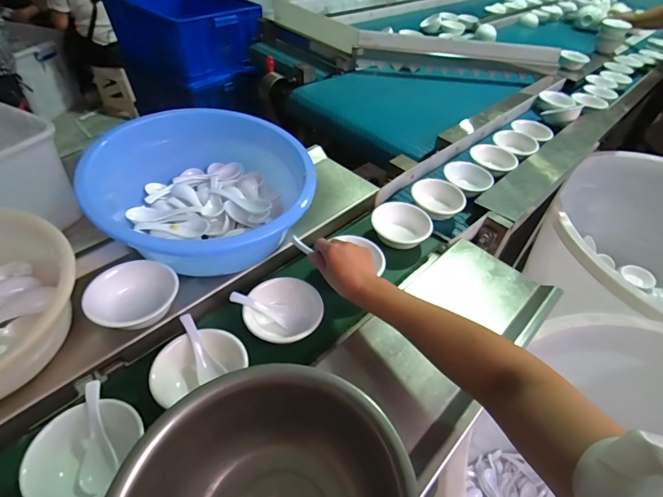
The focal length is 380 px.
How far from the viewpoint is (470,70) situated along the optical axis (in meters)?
1.337

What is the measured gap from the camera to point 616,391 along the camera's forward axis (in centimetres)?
76.6

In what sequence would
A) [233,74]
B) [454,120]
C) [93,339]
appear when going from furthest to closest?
[233,74]
[454,120]
[93,339]

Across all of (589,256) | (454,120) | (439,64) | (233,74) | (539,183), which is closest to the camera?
(539,183)

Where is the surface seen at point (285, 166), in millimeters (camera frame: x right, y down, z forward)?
(-77, -141, 667)

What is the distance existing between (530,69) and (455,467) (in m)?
1.346

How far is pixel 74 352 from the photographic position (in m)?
0.507

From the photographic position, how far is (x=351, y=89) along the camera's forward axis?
1.268 metres

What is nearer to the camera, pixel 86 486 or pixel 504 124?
pixel 86 486

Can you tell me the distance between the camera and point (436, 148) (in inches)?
37.88

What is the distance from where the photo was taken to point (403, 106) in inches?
46.40

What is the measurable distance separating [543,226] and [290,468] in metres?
1.006

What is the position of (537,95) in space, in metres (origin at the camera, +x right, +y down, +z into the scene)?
(0.657, -0.485, 1.184)

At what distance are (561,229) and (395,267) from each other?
23.45 inches

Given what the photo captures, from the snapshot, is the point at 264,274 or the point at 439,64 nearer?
the point at 264,274

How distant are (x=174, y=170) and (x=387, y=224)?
1.304ft

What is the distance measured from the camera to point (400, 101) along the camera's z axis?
1.211 m

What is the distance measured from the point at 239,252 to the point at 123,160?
233 millimetres

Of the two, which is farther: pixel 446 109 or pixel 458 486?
pixel 446 109

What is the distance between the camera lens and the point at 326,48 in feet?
4.520

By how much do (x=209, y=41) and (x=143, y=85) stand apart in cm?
44.5

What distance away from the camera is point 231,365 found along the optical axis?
51.2cm

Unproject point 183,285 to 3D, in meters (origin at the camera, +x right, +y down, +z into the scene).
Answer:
(-0.221, 0.057, 0.578)
